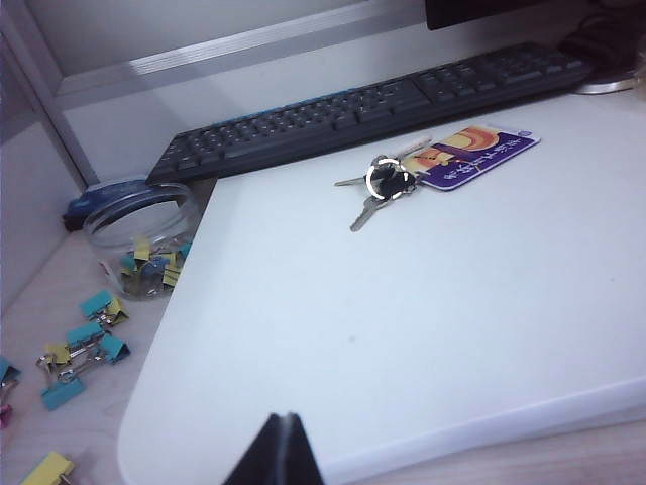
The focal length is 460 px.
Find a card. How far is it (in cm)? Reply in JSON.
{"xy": [451, 162], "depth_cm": 37.0}
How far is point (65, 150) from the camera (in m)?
0.588
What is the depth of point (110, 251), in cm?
38.9
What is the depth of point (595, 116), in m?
0.394
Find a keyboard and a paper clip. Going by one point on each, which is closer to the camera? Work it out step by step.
Keyboard: pixel (328, 123), depth ≈ 45.4 cm
Paper clip: pixel (52, 470), depth ≈ 25.0 cm
Depths: 25.0 < 45.4
Closer: paper clip
